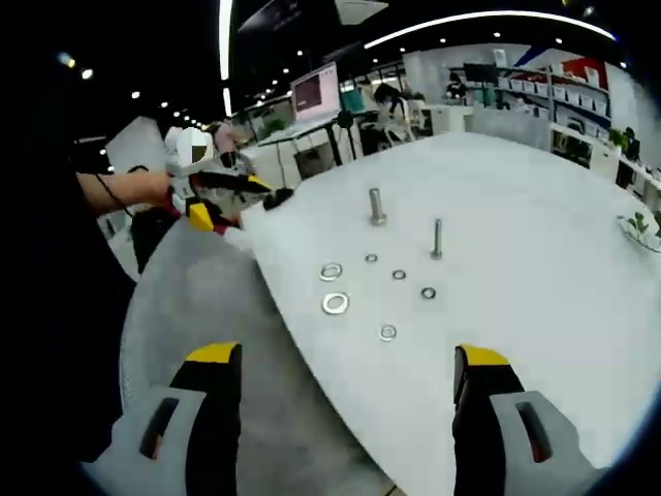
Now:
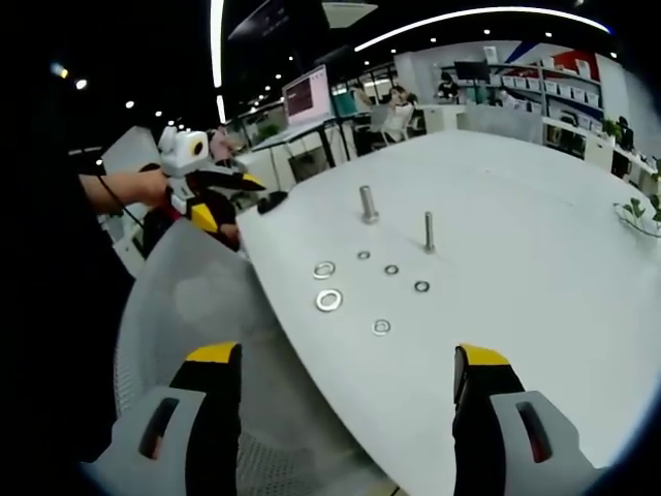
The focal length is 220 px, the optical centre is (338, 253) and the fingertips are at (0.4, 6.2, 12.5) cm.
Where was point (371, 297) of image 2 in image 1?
[378, 301]
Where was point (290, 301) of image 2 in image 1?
[296, 302]
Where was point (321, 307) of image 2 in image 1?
[327, 310]
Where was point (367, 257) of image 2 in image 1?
[374, 261]
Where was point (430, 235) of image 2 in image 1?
[438, 241]
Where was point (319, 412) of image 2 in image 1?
[320, 412]
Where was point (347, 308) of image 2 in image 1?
[354, 312]
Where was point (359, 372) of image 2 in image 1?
[363, 379]
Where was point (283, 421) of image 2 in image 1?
[284, 418]
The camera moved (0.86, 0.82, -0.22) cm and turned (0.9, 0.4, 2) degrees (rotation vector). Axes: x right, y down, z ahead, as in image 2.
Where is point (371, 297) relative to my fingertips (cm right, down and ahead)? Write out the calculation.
In image 1: (378, 301)
Lens distortion: small
Without the rotation = (378, 301) rotated by (-0.9, -0.4, -2) degrees = (378, 303)
Disparity in x = 378 − 371 = 7 px, too small to triangulate
Depth by eye ≈ 25.9 cm
Right of the camera ≈ 4.0 cm
Down from the camera ≈ 5.3 cm
Offset = (right, down, depth) − fingertips = (4.0, 5.3, 25.9) − (0.4, 6.2, 12.5) = (3.6, -0.9, 13.4) cm
Is that point where the fingertips would close? no
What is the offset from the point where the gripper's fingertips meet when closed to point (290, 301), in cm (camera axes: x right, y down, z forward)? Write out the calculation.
In image 1: (296, 302)
Lens distortion: small
Without the rotation = (296, 302) rotated by (-0.9, -0.4, -2) degrees = (296, 307)
Disparity in x = 296 − 290 = 6 px, too small to triangulate
Depth by eye ≈ 29.0 cm
Right of the camera ≈ -6.5 cm
Down from the camera ≈ 6.6 cm
Offset = (right, down, depth) − fingertips = (-6.5, 6.6, 29.0) − (0.4, 6.2, 12.5) = (-6.9, 0.4, 16.5) cm
Is that point where the fingertips would close? no
